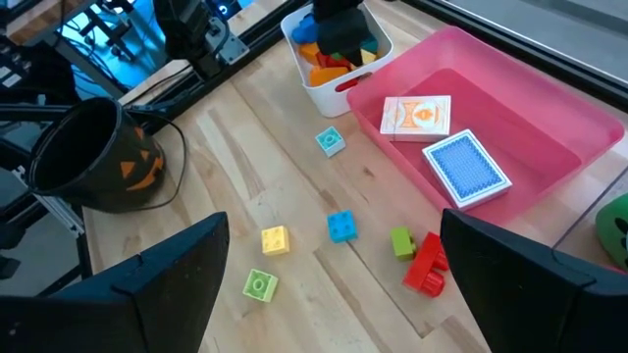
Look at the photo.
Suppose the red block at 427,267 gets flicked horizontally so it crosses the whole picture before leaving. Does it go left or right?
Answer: left
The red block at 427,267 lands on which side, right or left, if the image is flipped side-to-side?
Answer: left
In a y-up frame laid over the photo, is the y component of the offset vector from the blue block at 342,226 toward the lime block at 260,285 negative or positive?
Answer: negative
